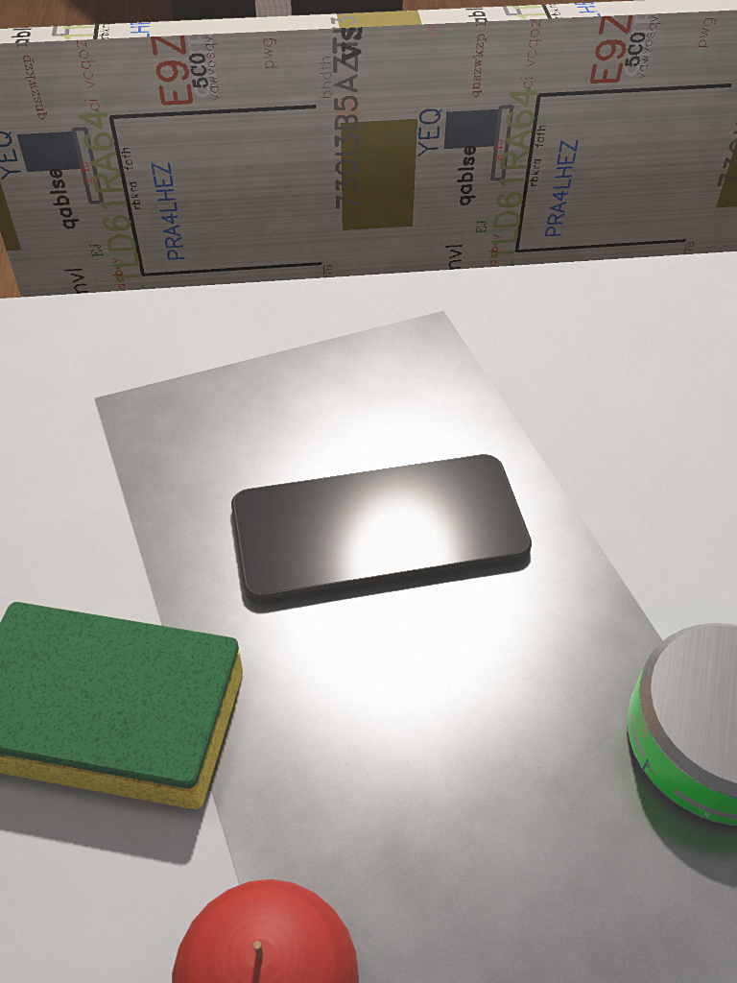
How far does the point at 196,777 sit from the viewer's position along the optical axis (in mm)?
420

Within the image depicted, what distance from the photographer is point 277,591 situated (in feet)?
1.651

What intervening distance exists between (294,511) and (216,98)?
1.046 feet

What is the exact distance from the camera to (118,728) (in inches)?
17.04

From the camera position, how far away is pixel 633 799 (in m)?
0.444

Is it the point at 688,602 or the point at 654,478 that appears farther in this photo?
the point at 654,478

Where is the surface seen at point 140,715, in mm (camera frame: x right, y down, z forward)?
(-98, 97, 437)

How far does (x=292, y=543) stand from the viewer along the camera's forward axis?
52.2 cm

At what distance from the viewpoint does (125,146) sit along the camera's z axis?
0.702 m

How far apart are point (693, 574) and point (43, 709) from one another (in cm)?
32.4

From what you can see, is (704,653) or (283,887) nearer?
(283,887)

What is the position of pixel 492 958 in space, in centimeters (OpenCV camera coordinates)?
(4.9, 18.5, 40.1)

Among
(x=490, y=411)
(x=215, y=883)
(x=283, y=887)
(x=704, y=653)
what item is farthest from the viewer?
(x=490, y=411)

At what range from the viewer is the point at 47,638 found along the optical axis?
1.513ft

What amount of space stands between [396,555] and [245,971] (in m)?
0.227

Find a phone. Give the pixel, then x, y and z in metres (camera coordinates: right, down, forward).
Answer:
(377,528), at (0.005, 0.019, 0.529)

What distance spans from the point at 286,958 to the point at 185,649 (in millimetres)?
154

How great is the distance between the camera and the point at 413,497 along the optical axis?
0.543 metres
